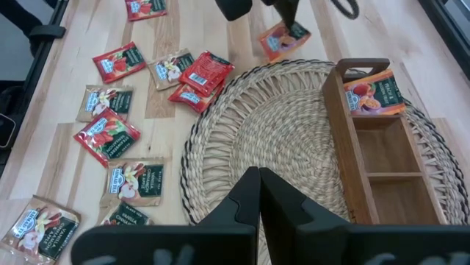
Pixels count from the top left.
Query: gripper to the orange peach tea sachet seen at column 374, row 98: go left or go right?
Result: right
Query: what in-plane offset gets the end effector aligned with the wooden tray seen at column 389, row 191 in the wrist cam view
Report lengths in inches.
Result: 7.2 inches right, 4.6 inches down
Query: Along the tool's pointing axis, how far past the tip is the orange peach tea sachet seen at column 374, row 98 in inches?
Result: about 8.7 inches
Query: Ignoring left-right and up-down, how far ahead of the fingers along the gripper's pointing direction is the wooden tray in inches?
Result: about 6.3 inches
